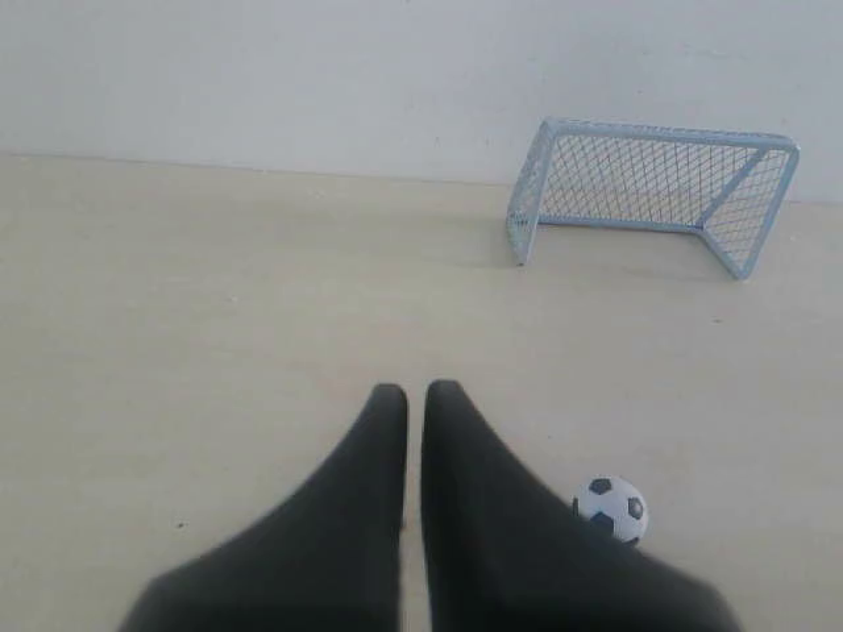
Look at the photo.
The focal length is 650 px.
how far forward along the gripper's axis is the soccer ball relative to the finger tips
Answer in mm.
Around 148 millimetres.

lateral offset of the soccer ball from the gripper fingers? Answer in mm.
Right 88 millimetres.

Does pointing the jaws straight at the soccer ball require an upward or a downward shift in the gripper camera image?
Down.

